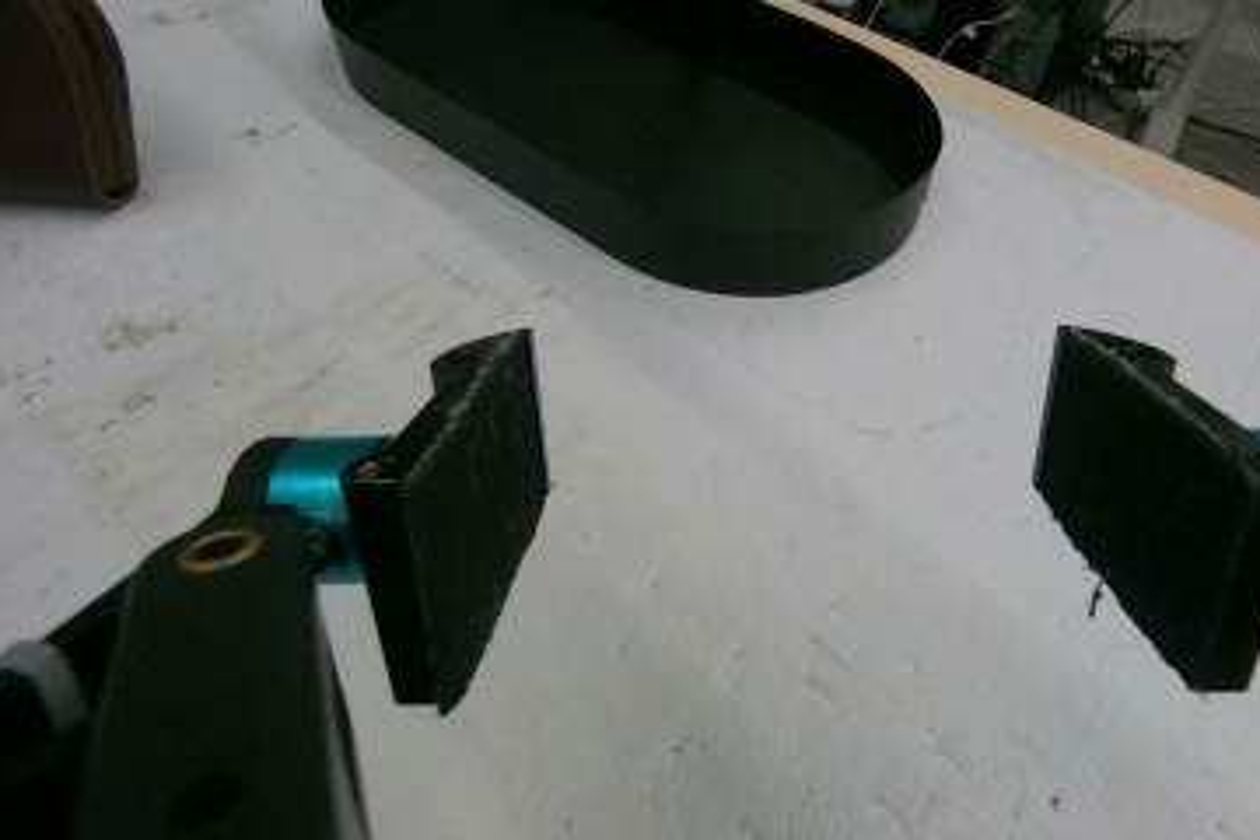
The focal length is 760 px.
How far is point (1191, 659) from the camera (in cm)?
8.1
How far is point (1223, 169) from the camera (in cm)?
157.6
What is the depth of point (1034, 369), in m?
0.26
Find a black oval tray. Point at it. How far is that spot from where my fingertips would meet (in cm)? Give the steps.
Where the fingertips would meet: at (790, 463), depth ≈ 11.2 cm
Black oval tray: at (722, 141), depth ≈ 33.2 cm
Forward = object depth - fingertip depth = 33.2 - 11.2 = 22.0 cm
Right of the fingertips ≈ -1.2 cm
Down from the fingertips ≈ -12.8 cm
Straight-line distance = √(forward² + right² + down²) = √(22.0² + (-1.2)² + (-12.8)²) = 25.5 cm
